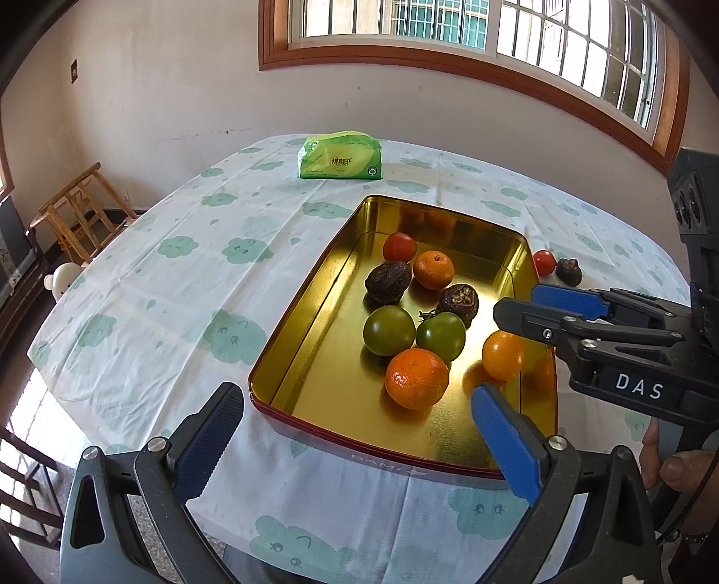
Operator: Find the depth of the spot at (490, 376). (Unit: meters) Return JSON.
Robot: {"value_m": 0.19}
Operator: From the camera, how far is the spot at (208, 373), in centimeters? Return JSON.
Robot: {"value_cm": 18}
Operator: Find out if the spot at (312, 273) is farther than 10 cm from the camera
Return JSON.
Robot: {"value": true}
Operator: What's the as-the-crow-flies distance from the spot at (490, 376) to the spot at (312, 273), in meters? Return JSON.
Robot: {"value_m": 0.16}
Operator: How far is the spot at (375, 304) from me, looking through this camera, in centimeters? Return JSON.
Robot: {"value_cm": 24}
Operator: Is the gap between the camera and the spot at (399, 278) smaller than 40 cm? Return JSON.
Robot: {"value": true}
